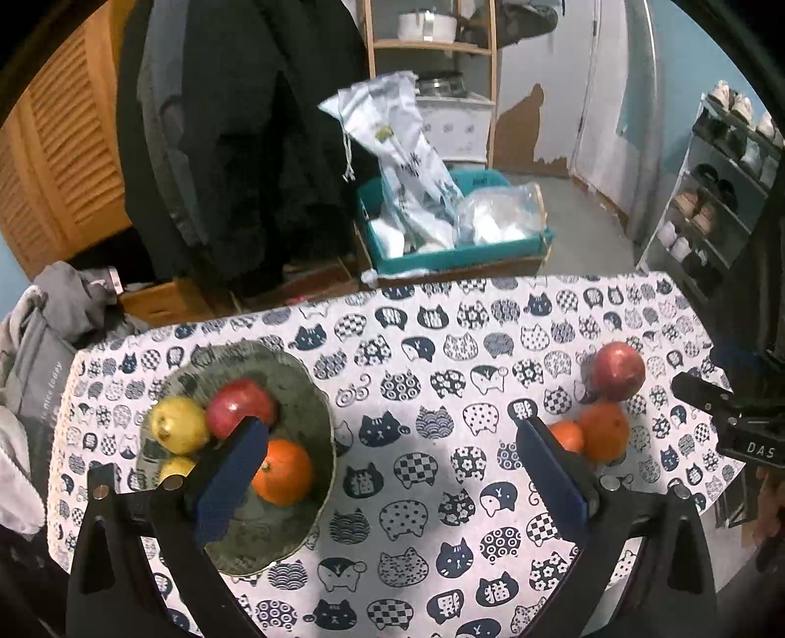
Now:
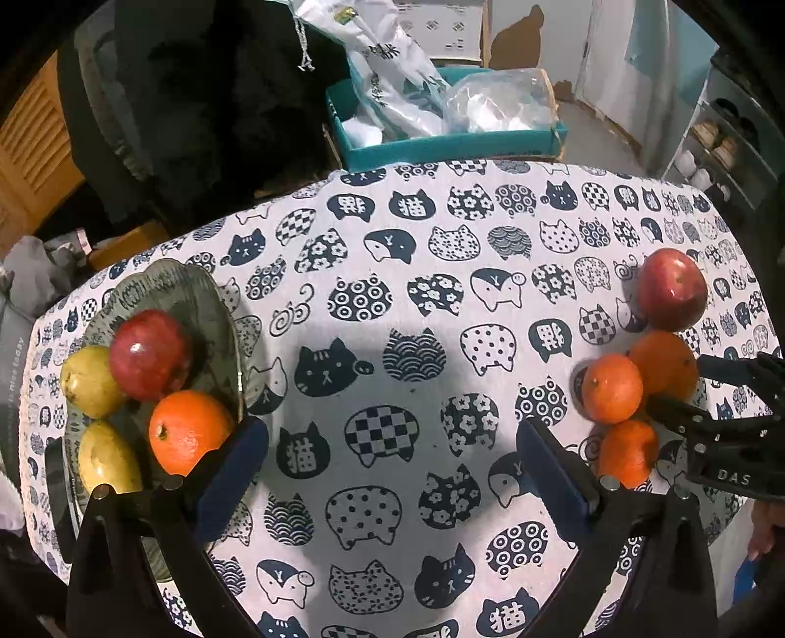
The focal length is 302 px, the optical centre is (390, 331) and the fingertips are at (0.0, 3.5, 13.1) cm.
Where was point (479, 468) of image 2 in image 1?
[474, 492]
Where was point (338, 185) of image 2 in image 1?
[381, 299]
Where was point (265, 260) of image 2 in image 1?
[327, 350]
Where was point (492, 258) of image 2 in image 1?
[485, 358]
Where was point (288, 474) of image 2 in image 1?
[351, 495]
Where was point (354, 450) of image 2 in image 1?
[399, 478]
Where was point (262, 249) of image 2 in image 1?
[324, 341]
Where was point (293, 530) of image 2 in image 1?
[353, 533]
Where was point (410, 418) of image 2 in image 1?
[432, 460]
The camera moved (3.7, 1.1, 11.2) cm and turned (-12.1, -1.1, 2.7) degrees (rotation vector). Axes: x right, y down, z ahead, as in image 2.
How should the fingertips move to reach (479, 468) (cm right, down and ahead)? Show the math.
Match in image 1: (474, 492)
Lens distortion: too large to triangulate
Depth ≈ 15.7 cm
Right of the camera ≈ 5.2 cm
Down from the camera ≈ 8.0 cm
From the fingertips = (right, down, depth) - fingertips = (5.2, 8.0, 15.7) - (0.0, 3.5, 13.1) = (5.2, 4.5, 2.6) cm
Between the fingers? no
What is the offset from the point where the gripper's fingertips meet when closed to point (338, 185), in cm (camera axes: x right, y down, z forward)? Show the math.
Match in image 1: (381, 299)
Lens distortion: too large to triangulate
Depth ≈ 23.8 cm
Right of the camera ≈ -4.5 cm
Down from the camera ≈ -12.7 cm
From the fingertips = (right, down, depth) - fingertips = (-4.5, -12.7, 23.8) - (0.0, 3.5, 13.1) = (-4.5, -16.2, 10.7) cm
Between the fingers? no
